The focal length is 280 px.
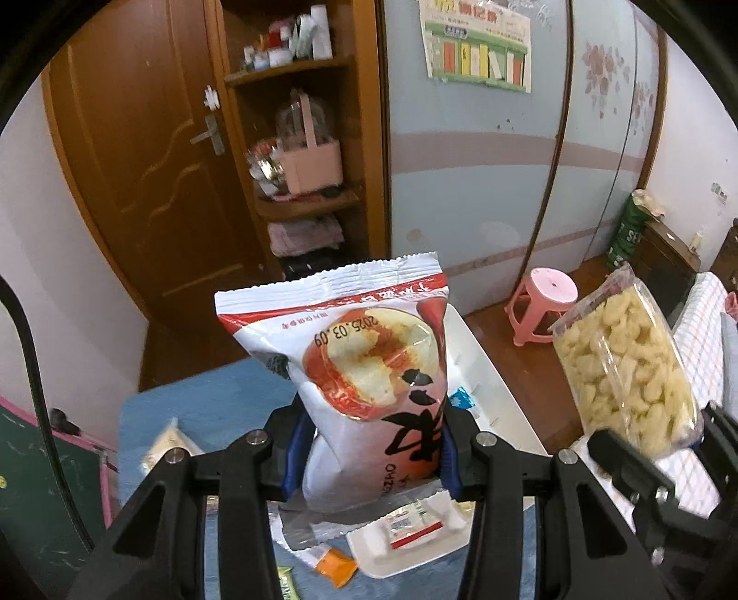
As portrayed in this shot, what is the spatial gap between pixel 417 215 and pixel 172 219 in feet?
3.698

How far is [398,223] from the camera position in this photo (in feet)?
2.722

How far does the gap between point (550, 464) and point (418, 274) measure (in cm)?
8.6

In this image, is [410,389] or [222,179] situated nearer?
[410,389]

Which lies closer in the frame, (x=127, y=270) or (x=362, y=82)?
(x=362, y=82)

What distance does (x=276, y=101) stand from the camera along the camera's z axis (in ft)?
2.872

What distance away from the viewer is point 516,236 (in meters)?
1.079

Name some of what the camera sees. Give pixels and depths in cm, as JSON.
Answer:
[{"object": "upright red-and-white printed snack bag", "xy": [364, 369], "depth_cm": 7.8}, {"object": "blue tabletop", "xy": [193, 401], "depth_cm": 41.7}]

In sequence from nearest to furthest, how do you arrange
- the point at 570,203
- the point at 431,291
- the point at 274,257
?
the point at 431,291 → the point at 570,203 → the point at 274,257

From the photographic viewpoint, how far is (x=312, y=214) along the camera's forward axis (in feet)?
2.503

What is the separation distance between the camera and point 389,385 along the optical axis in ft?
0.252

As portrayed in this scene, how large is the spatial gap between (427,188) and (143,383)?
1.582 m

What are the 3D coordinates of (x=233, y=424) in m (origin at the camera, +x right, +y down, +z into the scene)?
(-0.213, 0.178, 0.393)

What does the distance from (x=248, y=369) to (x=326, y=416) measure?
1.444ft

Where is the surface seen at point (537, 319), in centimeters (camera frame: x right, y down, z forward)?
(76.0, 2.8, 110.5)

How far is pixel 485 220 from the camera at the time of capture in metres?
0.950

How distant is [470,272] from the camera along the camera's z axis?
1139 mm

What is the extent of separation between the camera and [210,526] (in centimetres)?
27.7
